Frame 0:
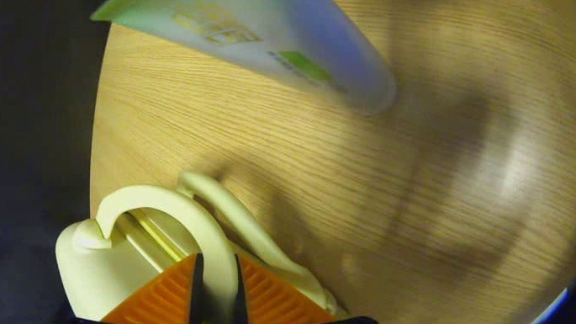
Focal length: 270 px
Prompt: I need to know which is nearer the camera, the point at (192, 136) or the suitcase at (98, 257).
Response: The closer one is the suitcase at (98, 257).

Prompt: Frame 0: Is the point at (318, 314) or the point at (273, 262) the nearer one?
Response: The point at (318, 314) is closest.

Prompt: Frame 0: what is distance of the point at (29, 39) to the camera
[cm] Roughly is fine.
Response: 30 centimetres, roughly.

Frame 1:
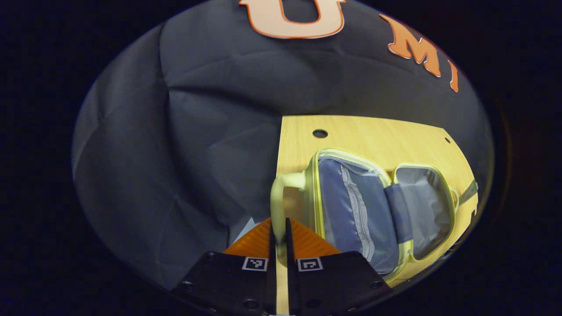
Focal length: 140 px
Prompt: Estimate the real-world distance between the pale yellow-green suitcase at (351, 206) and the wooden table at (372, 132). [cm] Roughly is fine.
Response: My estimate is 39 centimetres.

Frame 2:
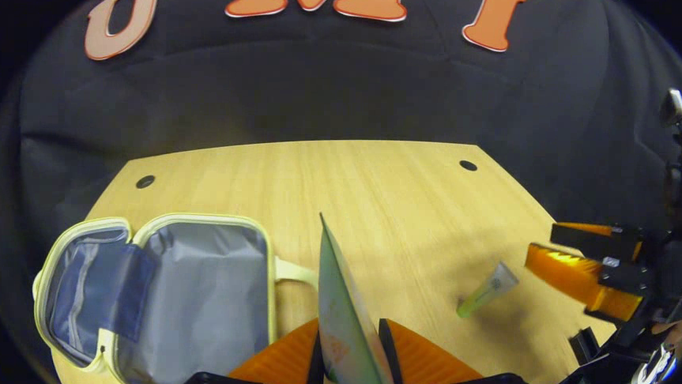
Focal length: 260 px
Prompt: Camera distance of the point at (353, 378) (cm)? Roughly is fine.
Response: Depth: 7 centimetres.

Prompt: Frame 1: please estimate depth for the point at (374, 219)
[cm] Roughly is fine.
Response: That's 19 centimetres.

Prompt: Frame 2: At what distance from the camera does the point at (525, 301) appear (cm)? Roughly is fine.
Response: Somewhere near 31 centimetres.

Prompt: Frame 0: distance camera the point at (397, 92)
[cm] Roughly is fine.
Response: It's roughly 18 centimetres from the lens.

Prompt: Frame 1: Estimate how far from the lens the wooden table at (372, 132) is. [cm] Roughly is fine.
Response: Estimated at 44 centimetres.

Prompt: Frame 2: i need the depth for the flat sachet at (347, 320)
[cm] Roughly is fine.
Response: Estimated at 9 centimetres.

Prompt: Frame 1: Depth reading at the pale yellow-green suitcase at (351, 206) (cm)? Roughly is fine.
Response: 21 centimetres.

